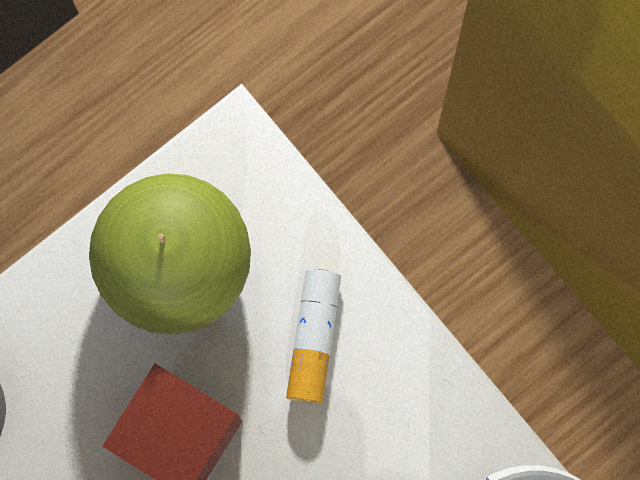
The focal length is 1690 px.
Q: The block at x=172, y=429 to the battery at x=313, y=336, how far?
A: About 0.086 meters, straight-line.
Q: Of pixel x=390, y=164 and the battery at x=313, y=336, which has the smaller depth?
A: That would be the battery at x=313, y=336.
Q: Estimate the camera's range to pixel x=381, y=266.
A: The depth is 0.856 meters.
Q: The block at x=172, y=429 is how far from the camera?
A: Close to 0.796 meters.
